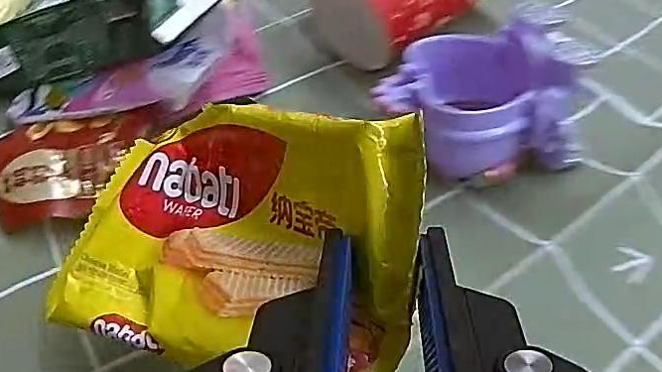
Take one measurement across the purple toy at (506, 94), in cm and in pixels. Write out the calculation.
Actual size ≈ 6.9 cm
Opposite edges: (391, 113), (574, 83)
Size in the image = √((574 - 391)² + (113 - 83)²) = 185 px
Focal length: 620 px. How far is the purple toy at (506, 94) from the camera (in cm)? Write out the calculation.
Depth = focal length × actual size / size in the image = 620 × 6.9 / 185 = 23.1 cm
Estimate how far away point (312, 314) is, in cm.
9.3
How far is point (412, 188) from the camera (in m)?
0.112
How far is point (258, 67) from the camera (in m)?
0.289
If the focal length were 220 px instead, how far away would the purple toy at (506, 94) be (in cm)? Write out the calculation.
Depth = focal length × actual size / size in the image = 220 × 6.9 / 185 = 8.2 cm
